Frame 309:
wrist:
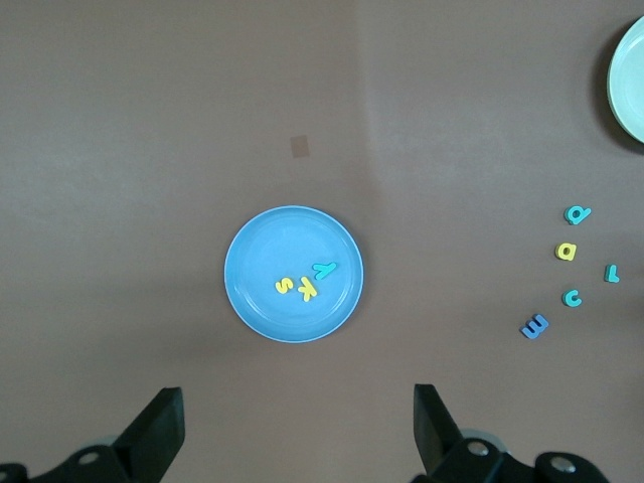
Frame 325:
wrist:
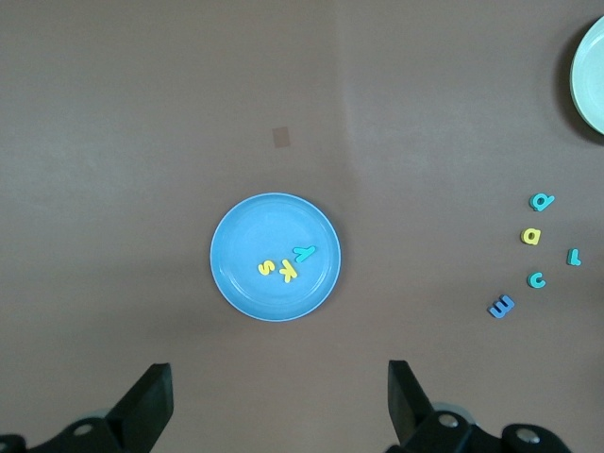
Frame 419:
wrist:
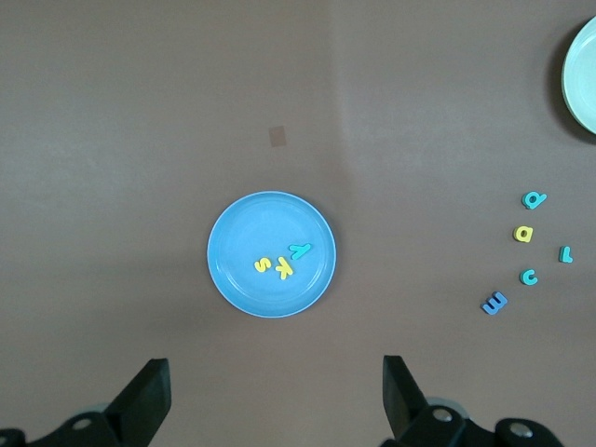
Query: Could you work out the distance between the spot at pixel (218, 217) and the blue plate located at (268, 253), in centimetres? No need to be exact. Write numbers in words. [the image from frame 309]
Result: Nine centimetres
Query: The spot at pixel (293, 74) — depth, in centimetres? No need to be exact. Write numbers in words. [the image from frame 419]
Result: Fifty-five centimetres
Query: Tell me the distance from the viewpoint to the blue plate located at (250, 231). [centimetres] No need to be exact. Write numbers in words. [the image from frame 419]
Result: Fifty-seven centimetres
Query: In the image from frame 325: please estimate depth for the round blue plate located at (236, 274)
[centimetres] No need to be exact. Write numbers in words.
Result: Fifty-seven centimetres
